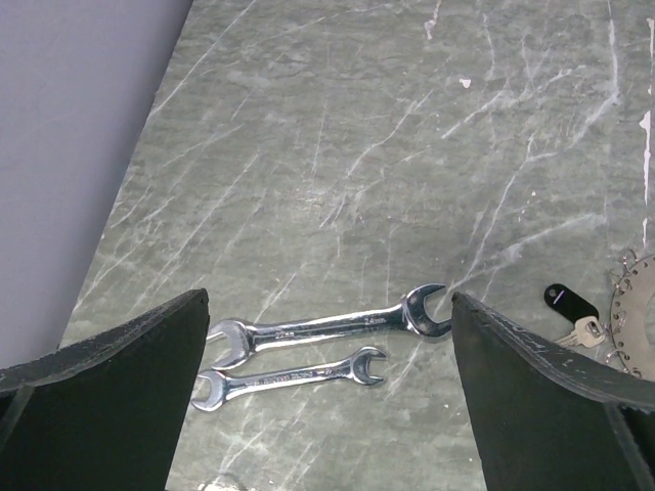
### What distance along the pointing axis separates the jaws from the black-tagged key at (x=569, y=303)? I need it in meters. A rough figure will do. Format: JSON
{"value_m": 0.12}

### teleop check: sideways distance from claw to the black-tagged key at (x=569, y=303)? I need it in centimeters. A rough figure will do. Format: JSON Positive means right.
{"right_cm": 20}

